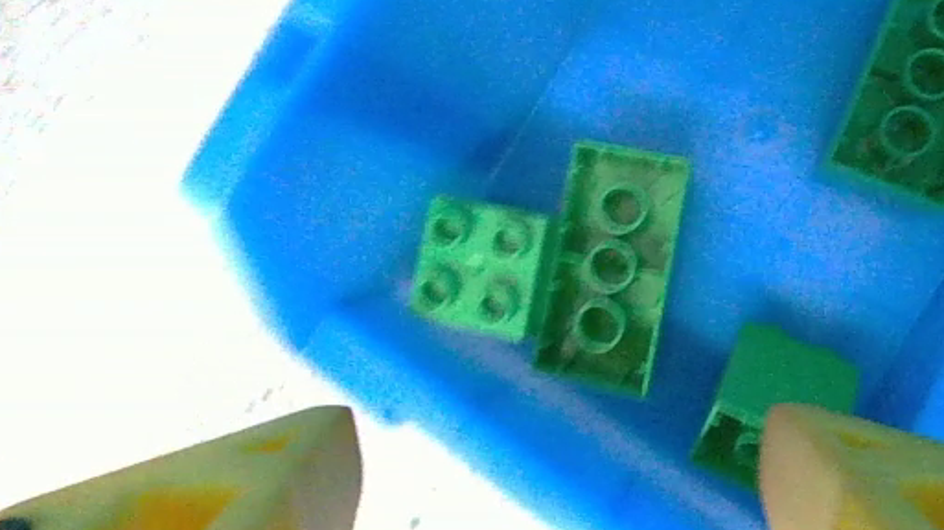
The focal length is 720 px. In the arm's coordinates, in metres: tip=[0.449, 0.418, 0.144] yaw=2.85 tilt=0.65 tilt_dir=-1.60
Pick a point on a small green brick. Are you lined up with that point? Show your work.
Small green brick: pixel (479, 282)
Going straight down, the gripper lands at: (634, 366)
Error right in the image ~ -0.037 m
Error up in the image ~ 0.022 m
Image right, in the arm's axes = (cos(yaw), sin(yaw)) = (cos(2.85), sin(2.85)) = (-0.958, 0.287)
Image up, in the arm's axes = (-sin(yaw), cos(yaw)) = (-0.287, -0.958)
Move = error right * image right + error up * image up = -0.037 * (-0.958, 0.287) + 0.022 * (-0.287, -0.958) = (0.029, -0.032) m
Target = tip + move = (0.449, 0.418) + (0.029, -0.032) = (0.478, 0.386) m
Distance to move = sqrt(0.029**2 + (-0.032)**2) = 0.043 m
Lined up (within 0.02 m)? 0.043 >= 0.02, so no
